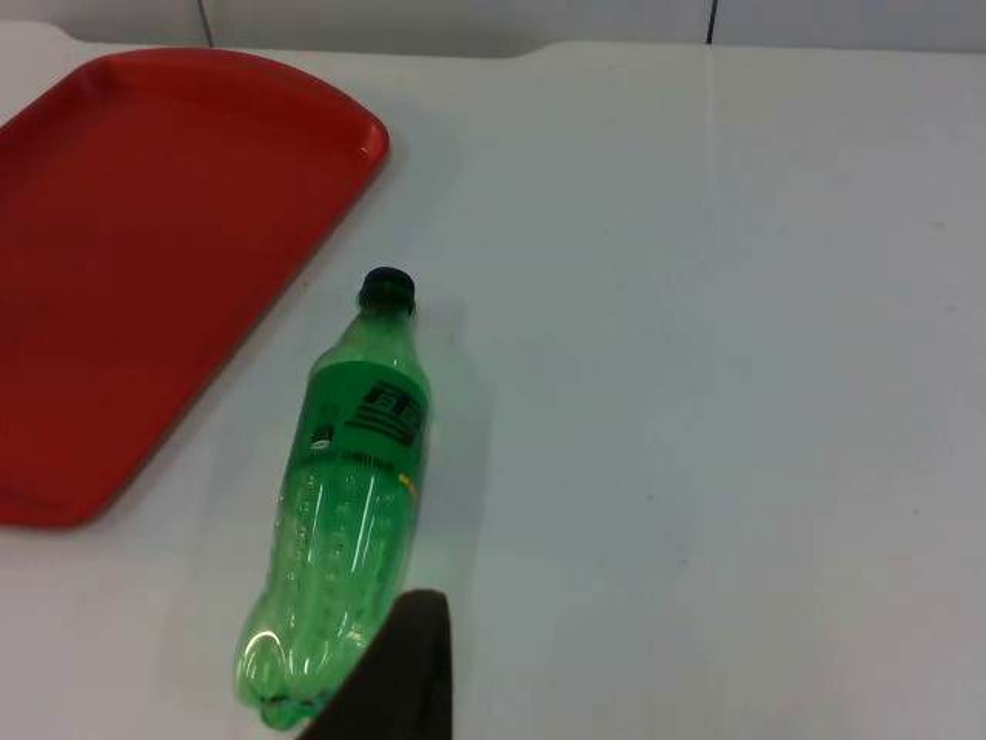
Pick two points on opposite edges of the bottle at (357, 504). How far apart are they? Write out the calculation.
Physical span ≈ 6.0 cm
Edges: (282, 484), (413, 519)
Apparent span = √((413 - 282)² + (519 - 484)²) = 136 px
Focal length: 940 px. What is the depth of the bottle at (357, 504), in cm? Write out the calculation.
Depth = focal length × physical span / apparent span = 940 × 6.0 / 136 = 41.5 cm
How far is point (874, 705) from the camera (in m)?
0.39
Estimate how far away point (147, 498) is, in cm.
46.8
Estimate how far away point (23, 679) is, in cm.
41.0
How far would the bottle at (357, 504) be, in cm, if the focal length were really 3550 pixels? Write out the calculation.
Depth = focal length × physical span / apparent span = 3550 × 6.0 / 136 = 156.6 cm
